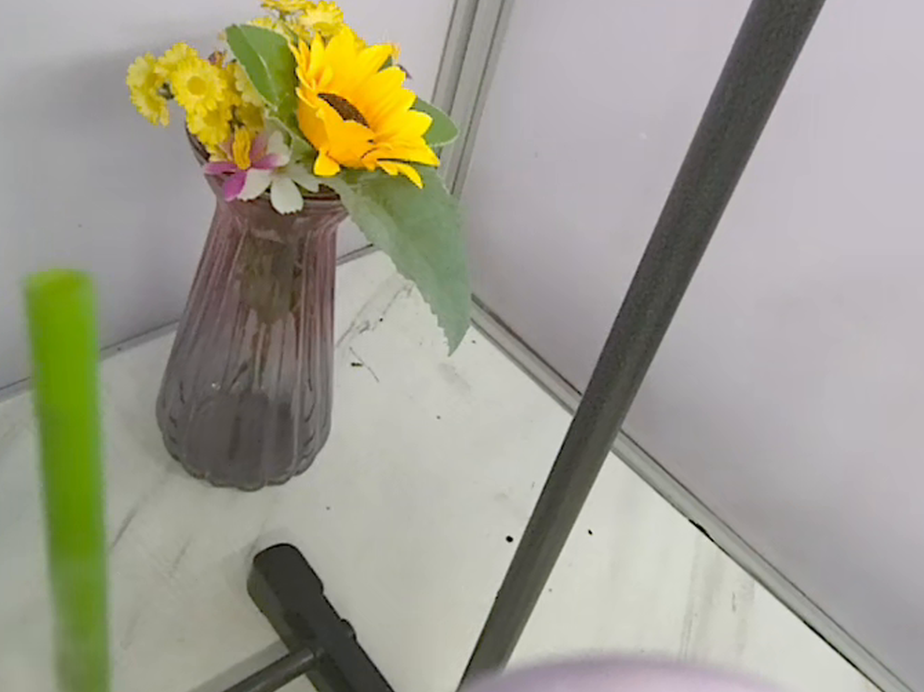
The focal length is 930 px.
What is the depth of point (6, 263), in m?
0.539
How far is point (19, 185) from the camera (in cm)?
51.8
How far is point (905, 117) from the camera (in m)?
0.567
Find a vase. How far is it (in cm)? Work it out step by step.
Location: (240, 412)
Opposite edges: (175, 334), (331, 345)
Size in pixels = √((331 - 175)² + (345 - 334)²) = 156 px
Physical size ≈ 8.9 cm
Depth = focal length · physical size / size in pixels = 930 · 8.9 / 156 = 53.1 cm
